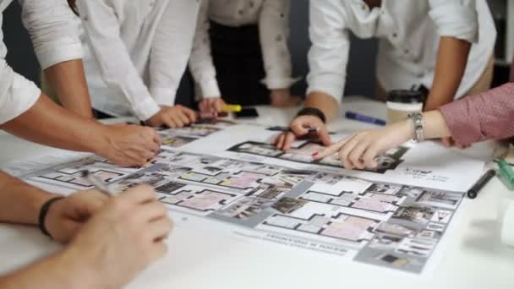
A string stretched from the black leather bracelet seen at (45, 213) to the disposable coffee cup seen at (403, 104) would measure 0.82 m.
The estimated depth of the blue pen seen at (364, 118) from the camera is 1.89 m.
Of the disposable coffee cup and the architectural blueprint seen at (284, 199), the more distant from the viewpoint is the disposable coffee cup.
